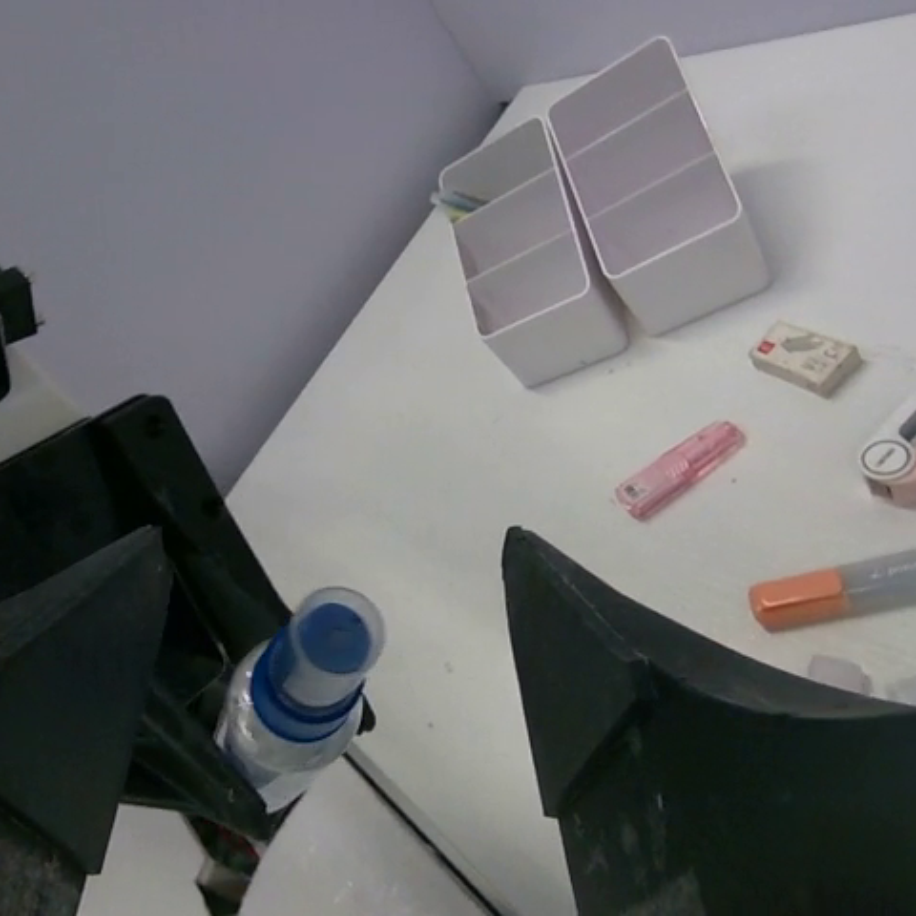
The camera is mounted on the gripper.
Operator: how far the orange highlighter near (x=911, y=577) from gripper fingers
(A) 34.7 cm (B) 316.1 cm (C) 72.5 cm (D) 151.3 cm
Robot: A
